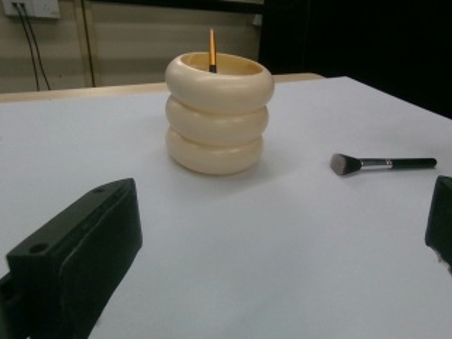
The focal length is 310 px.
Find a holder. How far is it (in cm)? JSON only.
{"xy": [215, 112], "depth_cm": 26.5}
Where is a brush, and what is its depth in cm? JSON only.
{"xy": [383, 164], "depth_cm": 35.7}
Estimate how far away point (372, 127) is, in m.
0.476
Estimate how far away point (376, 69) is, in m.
1.238
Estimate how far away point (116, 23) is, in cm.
137.6
